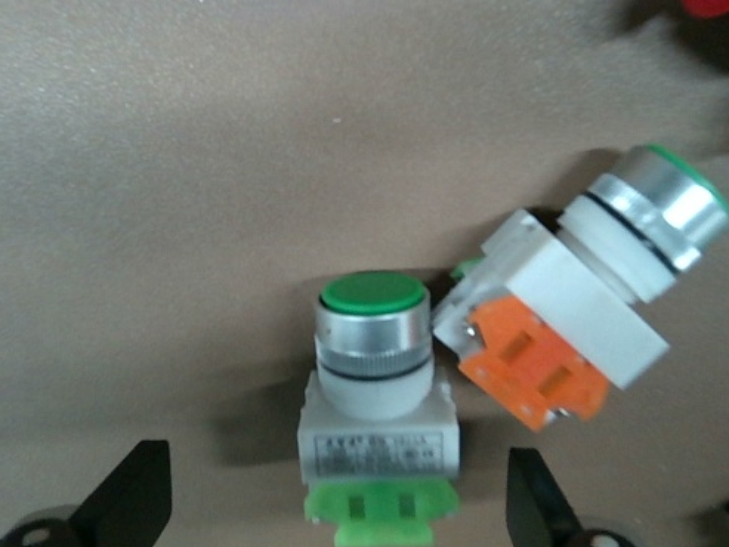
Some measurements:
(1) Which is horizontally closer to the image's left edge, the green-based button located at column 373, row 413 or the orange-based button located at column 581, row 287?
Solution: The green-based button
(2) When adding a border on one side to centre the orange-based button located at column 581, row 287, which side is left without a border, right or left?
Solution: Left
